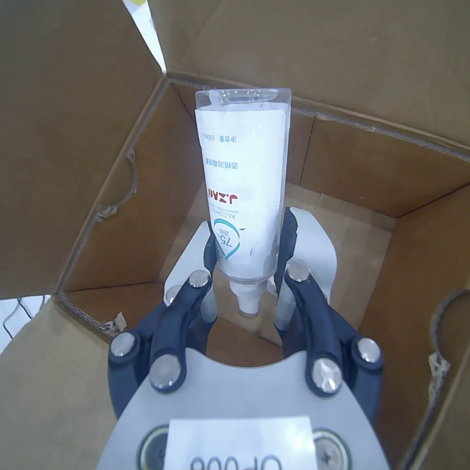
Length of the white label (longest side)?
3.2 inches
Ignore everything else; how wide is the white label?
1.4 inches
